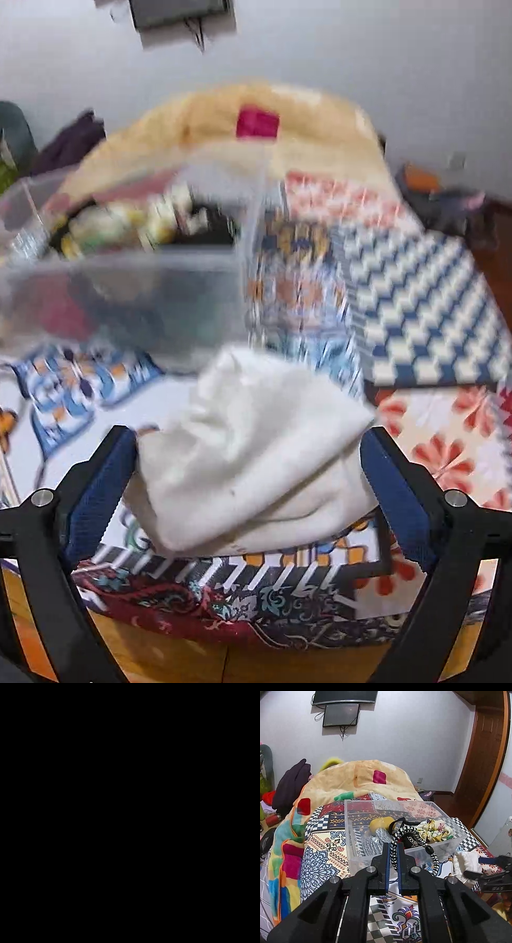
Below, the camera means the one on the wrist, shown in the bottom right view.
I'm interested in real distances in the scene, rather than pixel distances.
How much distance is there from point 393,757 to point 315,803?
49.68 inches

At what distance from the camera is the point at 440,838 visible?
8.16 inches

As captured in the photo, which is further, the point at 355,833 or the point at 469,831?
the point at 469,831

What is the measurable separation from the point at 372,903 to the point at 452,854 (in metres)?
0.234

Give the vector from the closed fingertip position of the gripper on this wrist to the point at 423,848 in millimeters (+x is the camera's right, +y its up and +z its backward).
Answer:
(52, -18, -54)

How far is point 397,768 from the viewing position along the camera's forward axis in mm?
812

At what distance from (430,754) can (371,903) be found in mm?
1893

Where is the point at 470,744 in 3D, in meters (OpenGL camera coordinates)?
(1.492, 1.315, -1.439)

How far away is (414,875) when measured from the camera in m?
0.072

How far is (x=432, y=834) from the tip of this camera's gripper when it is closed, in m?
0.123

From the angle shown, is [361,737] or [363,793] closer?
[363,793]

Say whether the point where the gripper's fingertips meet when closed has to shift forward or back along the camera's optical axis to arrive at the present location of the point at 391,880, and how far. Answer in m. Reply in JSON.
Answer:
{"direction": "forward", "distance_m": 0.070}

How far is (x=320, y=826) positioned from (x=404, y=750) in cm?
152.1

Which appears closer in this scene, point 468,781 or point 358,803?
point 358,803

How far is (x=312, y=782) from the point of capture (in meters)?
0.605

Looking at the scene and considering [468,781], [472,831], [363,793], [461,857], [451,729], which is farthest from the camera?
[468,781]

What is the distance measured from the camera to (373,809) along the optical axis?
30.2cm

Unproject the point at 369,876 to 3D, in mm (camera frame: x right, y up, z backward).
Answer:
(-12, -41, -74)

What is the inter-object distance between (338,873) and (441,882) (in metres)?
0.191

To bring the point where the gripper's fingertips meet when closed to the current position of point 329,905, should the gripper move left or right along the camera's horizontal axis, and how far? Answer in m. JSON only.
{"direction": "left", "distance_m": 0.040}

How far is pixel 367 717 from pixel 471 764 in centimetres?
180.6

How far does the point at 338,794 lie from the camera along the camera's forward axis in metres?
0.563

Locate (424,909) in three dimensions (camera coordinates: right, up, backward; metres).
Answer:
(0.018, -0.047, -0.044)

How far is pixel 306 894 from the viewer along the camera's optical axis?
139 mm

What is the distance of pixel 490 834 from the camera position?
3.070 ft

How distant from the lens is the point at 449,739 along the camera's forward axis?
1422mm

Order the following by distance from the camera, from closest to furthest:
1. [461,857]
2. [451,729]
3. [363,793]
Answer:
[461,857] → [363,793] → [451,729]
